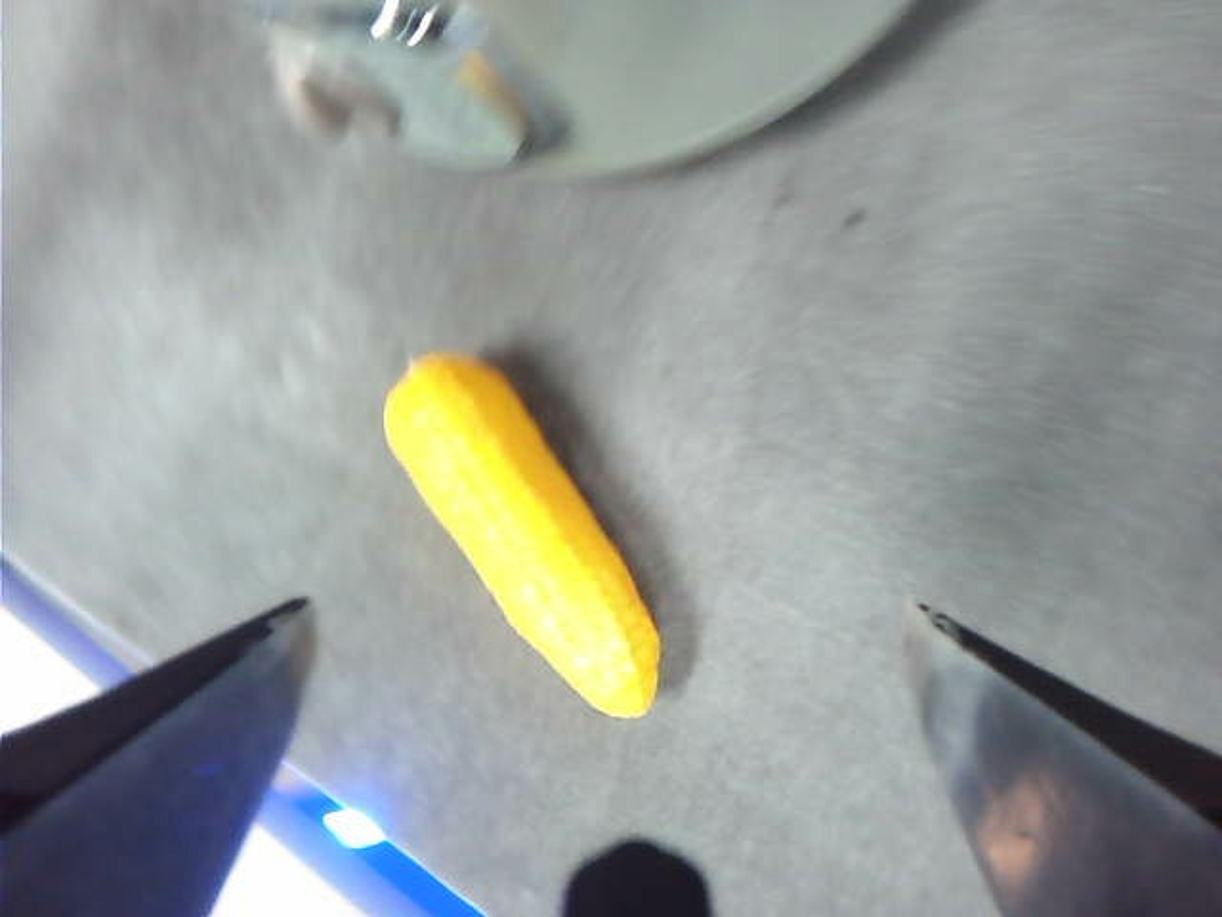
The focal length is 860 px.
**Question:** To shove the blue light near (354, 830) toward the middle of the image, which side of it do you press on, left or right?
**Answer:** left

**Question:** If this photo were flipped left to right, which half would the blue light appear in, left or right?
**Answer:** right

**Question:** Cutting away the image from the bottom up, is the blue light gone before the corn?
**Answer:** yes

